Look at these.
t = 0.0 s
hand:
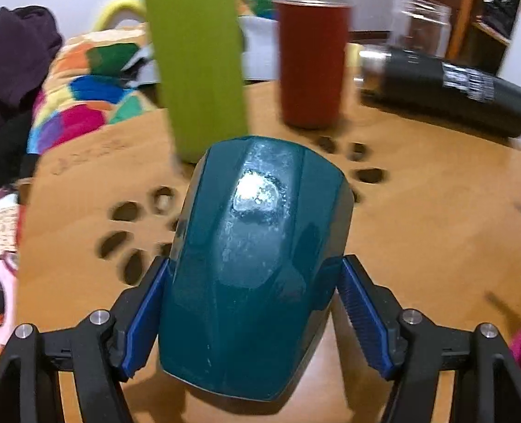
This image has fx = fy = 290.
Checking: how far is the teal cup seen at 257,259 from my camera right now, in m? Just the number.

0.086

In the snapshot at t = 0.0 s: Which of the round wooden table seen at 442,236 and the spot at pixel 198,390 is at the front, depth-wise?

spot at pixel 198,390

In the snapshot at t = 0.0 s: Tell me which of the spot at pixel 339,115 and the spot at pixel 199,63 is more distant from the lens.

spot at pixel 339,115

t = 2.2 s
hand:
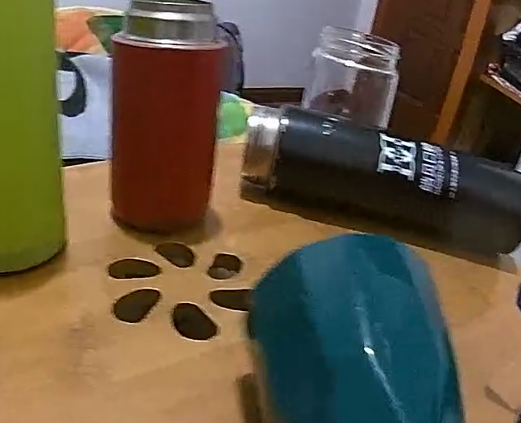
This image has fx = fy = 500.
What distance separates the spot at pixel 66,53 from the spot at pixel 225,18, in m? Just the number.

1.598

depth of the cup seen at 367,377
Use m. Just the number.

0.126

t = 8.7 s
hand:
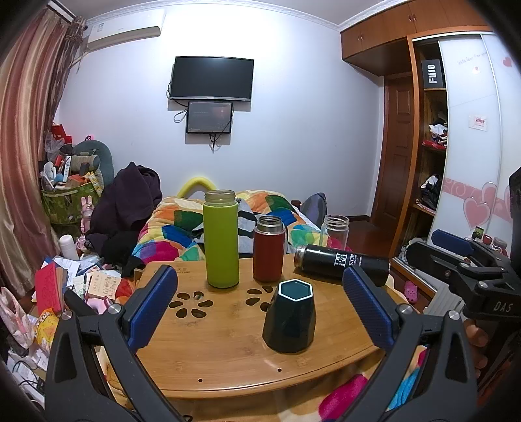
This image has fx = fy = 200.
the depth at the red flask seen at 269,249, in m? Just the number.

0.366

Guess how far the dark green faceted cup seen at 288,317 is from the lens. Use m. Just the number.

0.211

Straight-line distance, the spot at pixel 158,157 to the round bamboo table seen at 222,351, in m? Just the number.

1.801

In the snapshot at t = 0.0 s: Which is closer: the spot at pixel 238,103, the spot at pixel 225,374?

spot at pixel 225,374

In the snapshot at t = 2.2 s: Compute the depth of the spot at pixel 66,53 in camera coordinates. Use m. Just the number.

0.598

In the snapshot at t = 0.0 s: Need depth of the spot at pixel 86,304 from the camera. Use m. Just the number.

0.139

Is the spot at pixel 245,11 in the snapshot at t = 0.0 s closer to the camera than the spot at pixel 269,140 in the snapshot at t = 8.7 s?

yes

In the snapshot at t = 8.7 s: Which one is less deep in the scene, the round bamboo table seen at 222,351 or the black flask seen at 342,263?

round bamboo table

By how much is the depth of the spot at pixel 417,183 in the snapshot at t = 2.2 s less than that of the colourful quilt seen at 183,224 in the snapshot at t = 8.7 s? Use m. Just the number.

0.533

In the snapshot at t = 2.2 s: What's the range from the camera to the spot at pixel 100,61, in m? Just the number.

0.606

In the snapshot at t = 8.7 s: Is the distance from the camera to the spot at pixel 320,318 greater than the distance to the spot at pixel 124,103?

no

